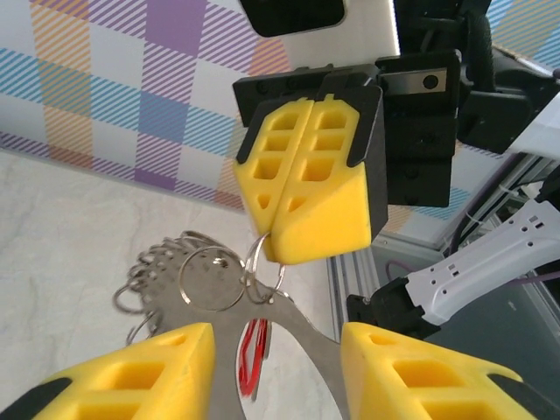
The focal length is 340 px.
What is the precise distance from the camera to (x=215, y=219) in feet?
2.200

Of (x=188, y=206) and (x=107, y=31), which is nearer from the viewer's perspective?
(x=107, y=31)

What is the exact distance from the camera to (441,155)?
0.153 m

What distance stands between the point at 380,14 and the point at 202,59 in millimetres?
506

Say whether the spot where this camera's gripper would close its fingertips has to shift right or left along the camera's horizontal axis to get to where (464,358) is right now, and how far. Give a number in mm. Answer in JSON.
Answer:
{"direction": "right", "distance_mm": 38}

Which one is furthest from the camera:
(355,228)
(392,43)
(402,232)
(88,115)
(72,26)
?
(402,232)

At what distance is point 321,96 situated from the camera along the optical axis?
0.448ft

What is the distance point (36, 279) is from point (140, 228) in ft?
0.555

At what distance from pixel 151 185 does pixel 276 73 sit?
647 millimetres

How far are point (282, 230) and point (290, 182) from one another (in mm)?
19

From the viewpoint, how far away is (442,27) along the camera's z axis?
0.191 m

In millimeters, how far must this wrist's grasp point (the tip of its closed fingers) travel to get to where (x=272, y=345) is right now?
451

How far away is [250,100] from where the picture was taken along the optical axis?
0.170 meters

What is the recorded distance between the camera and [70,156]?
0.712 meters

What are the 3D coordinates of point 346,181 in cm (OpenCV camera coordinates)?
(2.2, -0.9, 10.9)

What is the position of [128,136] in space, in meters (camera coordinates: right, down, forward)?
(-0.292, -0.147, 0.679)

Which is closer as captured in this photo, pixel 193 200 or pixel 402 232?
pixel 193 200

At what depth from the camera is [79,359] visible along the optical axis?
417 mm

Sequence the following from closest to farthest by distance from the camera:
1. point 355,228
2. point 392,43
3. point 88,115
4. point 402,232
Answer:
point 355,228, point 392,43, point 88,115, point 402,232

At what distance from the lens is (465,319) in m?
0.683

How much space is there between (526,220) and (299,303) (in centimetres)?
34.7

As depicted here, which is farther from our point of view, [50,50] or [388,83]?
[50,50]

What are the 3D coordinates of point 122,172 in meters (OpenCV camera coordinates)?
(-0.328, -0.082, 0.735)

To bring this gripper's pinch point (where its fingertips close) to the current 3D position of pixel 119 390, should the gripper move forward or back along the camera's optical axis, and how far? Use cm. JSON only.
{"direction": "back", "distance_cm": 3.3}

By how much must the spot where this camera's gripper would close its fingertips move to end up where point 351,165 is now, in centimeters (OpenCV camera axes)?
(2.4, -5.0, 1.8)

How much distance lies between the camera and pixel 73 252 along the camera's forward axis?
0.520 metres

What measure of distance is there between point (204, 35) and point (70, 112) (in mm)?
307
